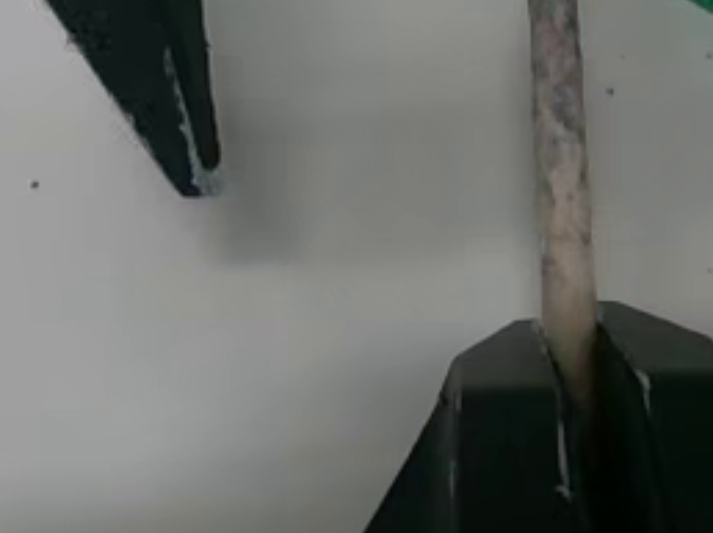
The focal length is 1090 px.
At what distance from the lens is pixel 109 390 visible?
4.23 inches

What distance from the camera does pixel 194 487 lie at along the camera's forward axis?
104 mm

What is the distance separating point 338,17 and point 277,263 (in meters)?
0.03

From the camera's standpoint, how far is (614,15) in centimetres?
10.8

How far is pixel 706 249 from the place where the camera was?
102mm

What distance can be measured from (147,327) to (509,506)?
52 millimetres

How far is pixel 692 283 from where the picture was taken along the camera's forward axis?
10.1cm

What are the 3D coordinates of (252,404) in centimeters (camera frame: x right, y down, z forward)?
(-1.0, 1.3, 10.6)

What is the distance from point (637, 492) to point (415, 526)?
0.59 inches

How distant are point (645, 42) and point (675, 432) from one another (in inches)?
1.97

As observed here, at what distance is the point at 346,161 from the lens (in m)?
0.11

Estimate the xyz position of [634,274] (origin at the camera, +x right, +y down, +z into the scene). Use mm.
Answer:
(27, 1, 102)

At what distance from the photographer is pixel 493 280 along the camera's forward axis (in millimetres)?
105

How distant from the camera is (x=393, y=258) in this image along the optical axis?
10.7cm

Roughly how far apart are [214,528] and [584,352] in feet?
0.13

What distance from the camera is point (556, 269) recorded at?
96mm

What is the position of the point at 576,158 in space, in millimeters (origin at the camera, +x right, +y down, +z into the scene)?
(20, -10, 98)
